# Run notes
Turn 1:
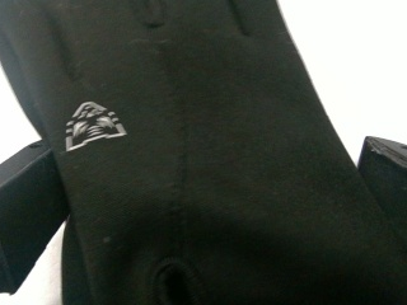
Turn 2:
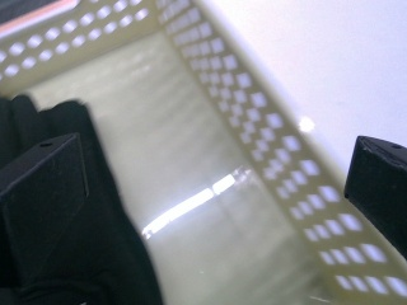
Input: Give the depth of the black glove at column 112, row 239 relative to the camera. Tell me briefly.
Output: It's about 169 millimeters away.
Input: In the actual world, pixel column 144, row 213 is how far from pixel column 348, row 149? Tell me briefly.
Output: Just about 160 millimeters.
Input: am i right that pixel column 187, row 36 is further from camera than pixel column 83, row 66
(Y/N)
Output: N
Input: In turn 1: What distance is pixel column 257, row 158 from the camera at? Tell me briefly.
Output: It's 87 millimeters away.
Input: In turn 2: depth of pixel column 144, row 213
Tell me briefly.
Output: Around 193 millimeters.
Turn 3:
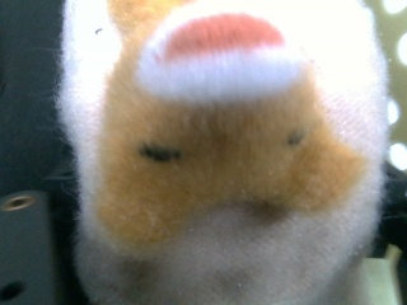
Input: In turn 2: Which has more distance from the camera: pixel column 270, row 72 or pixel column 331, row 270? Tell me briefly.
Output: My answer is pixel column 270, row 72.
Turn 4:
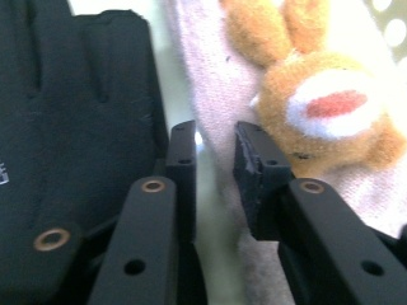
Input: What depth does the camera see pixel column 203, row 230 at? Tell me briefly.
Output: 128 millimeters or so.
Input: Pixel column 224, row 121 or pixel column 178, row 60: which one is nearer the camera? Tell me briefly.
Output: The nearer one is pixel column 224, row 121.
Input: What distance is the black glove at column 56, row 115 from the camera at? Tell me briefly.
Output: It's 104 millimeters away.
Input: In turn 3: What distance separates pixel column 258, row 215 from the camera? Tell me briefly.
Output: Around 65 millimeters.
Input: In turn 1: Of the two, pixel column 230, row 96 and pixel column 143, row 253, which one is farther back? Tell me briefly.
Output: Pixel column 230, row 96 is farther.
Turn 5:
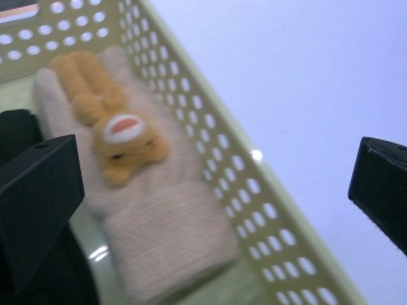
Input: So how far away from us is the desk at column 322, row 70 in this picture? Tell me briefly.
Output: It's roughly 298 millimeters from the lens.
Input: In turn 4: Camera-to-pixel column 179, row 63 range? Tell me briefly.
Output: 138 millimeters.
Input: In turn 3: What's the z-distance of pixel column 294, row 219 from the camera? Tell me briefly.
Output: Close to 66 millimeters.
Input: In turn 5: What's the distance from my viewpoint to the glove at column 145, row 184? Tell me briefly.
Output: That's 165 millimeters.
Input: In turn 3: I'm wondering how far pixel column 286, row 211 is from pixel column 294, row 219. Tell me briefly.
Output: Best guess: 3 millimeters.
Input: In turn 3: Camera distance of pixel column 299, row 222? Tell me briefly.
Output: About 66 millimeters from the camera.
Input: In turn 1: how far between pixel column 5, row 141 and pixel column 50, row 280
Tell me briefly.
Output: ~52 millimeters
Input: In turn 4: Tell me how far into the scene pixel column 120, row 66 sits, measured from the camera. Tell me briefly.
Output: About 110 millimeters.
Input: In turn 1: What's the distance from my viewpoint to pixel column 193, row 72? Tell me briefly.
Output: Depth: 102 millimeters.
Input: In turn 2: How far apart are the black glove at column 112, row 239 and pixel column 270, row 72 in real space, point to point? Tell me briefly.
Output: Close to 182 millimeters.
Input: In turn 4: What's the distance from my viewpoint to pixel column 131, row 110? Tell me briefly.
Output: 106 millimeters from the camera.
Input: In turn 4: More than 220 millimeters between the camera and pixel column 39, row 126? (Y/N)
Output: N
